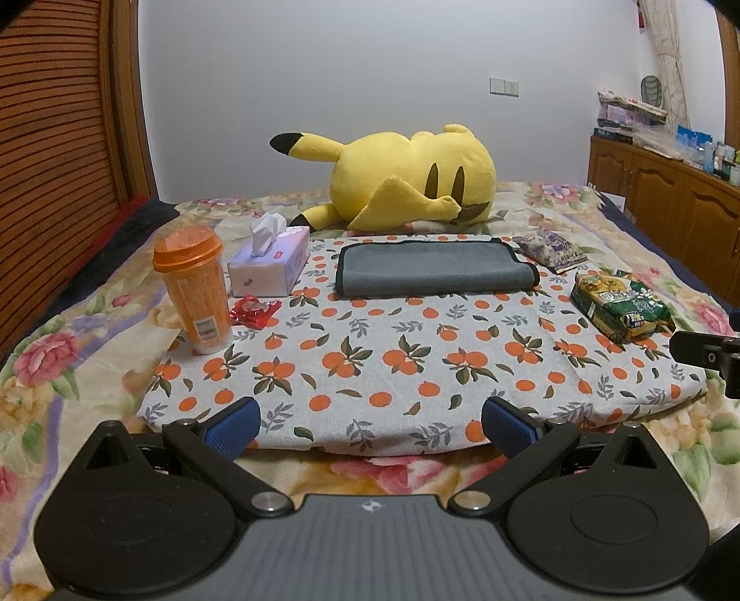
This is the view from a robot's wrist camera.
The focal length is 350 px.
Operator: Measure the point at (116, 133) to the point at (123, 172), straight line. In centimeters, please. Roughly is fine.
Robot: Estimated: 12 cm.
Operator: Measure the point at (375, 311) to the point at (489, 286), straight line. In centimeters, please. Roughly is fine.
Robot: Estimated: 17 cm.
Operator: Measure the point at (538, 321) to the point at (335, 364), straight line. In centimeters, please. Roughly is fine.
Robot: Estimated: 27 cm.
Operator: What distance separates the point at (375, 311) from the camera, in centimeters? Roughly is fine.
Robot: The point at (375, 311) sits about 45 cm away.
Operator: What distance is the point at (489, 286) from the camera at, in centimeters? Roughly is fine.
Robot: About 48 cm from the camera.
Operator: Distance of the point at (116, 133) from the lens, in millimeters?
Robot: 647 mm from the camera.
